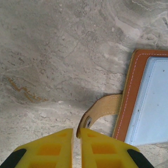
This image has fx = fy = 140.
Measured left/right from the fingertips, the tan strap at x=103, y=108 sits 1.0 in right.
Ignoring sideways offset, the tan strap at x=103, y=108 is ahead of the fingertips along the gripper's axis by 1.4 in.
